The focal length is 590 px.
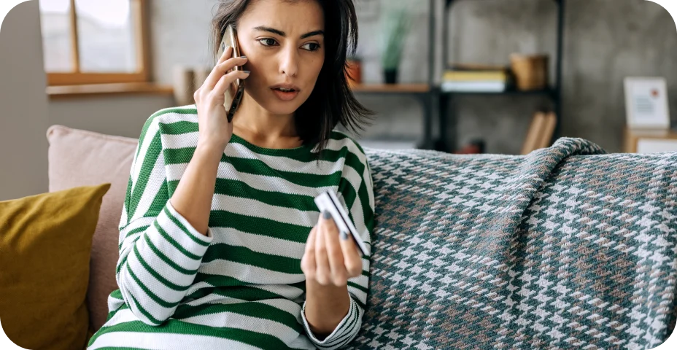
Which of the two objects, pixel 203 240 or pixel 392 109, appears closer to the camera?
pixel 203 240

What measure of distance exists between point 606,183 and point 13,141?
1.66 m

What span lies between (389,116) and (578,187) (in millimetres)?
2447

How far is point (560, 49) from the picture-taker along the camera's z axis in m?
2.99

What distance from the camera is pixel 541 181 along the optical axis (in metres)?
1.13

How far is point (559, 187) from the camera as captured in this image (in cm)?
113

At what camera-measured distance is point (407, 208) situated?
4.06 feet

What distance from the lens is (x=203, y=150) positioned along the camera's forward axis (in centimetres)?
99

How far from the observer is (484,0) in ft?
10.8

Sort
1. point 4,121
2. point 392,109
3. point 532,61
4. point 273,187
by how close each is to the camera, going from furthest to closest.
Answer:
point 392,109
point 532,61
point 4,121
point 273,187

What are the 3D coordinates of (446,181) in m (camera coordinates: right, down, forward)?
(0.23, 0.01, 1.25)

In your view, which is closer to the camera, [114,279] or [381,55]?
[114,279]

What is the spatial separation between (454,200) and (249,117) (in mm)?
455

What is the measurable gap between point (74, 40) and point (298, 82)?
2.36 metres

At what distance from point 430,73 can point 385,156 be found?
189 centimetres

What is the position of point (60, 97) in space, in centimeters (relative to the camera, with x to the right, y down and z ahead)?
(-125, -35, 265)

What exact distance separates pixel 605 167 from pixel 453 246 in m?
0.33

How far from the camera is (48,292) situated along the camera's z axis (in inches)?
46.5

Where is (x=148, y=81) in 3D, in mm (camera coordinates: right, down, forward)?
(-1216, -600, 3766)

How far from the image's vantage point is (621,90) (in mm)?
3209

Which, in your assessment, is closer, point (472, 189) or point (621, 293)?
point (621, 293)

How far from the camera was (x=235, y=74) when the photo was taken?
1043 mm

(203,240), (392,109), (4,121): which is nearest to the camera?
(203,240)
